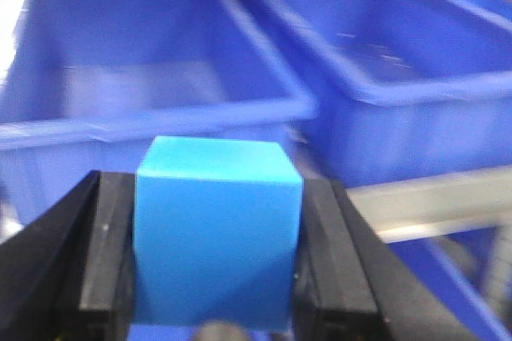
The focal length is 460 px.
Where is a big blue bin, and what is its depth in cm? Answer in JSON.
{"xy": [121, 64], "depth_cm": 89.3}
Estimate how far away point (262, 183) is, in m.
0.096
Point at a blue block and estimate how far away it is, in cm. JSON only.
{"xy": [218, 202], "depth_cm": 9.7}
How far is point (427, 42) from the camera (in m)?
0.852
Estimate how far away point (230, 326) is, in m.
0.105
